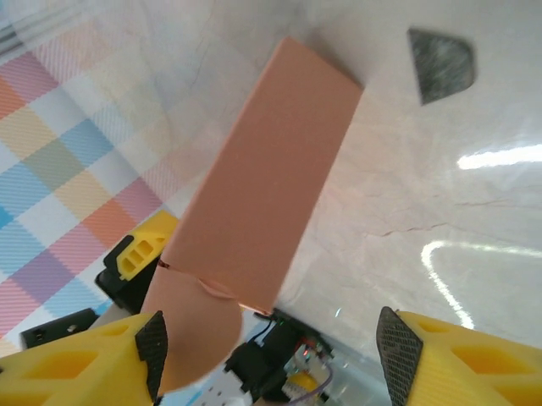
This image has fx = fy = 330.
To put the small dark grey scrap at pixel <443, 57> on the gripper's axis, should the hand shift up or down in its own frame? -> Up.
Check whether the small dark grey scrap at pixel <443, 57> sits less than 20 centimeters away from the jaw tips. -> Yes.
